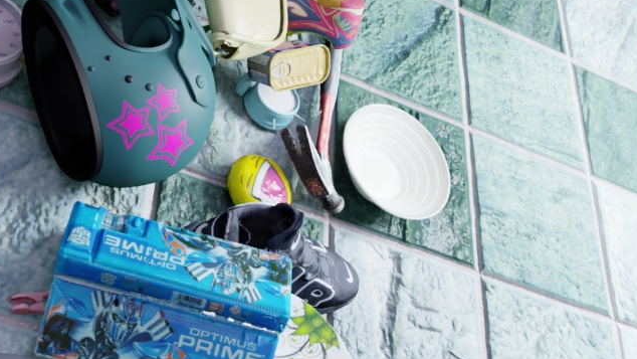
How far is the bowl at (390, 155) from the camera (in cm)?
128.1
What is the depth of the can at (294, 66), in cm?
122.9
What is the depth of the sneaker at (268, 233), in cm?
107.8
